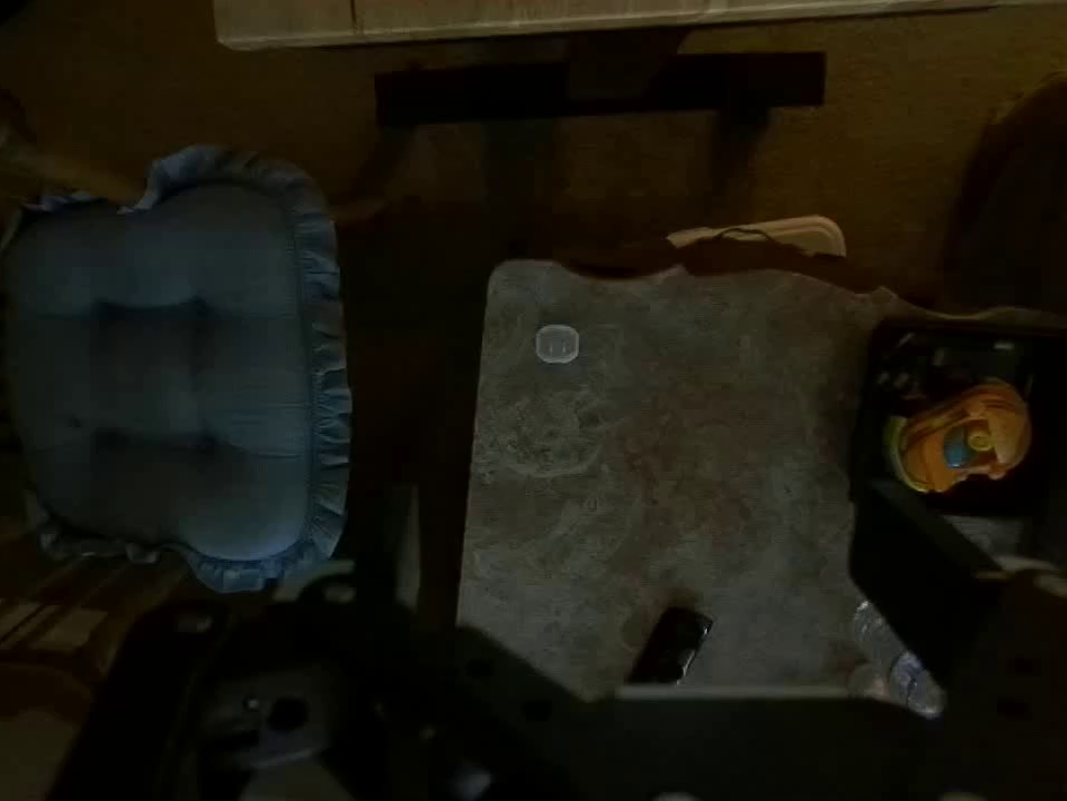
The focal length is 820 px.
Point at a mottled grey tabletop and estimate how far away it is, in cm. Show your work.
Location: (659, 445)
Opposite edges: (470, 463), (847, 497)
Size in pixels = sqrt((847 - 470)**2 + (497 - 463)**2) = 379 px
Real size ~ 36.0 cm
Distance from the camera = focal length * real size / size in pixels = 820 * 36.0 / 379 = 77.9 cm
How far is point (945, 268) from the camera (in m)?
1.286
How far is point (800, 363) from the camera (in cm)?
74.9
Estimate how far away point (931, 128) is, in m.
1.244
